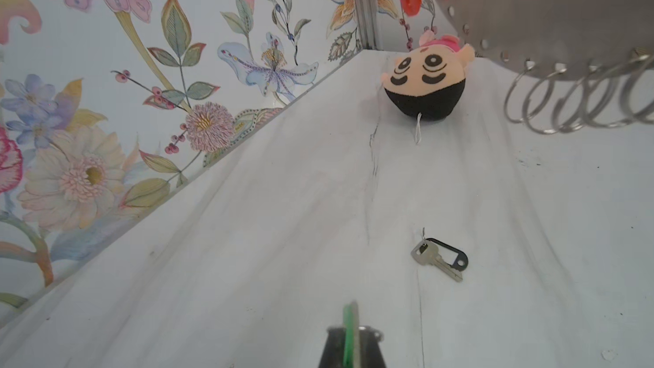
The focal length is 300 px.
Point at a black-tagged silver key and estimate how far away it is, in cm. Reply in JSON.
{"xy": [439, 258], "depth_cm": 29.4}
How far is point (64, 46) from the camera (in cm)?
37.3
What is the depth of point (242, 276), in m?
0.33
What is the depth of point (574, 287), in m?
0.25
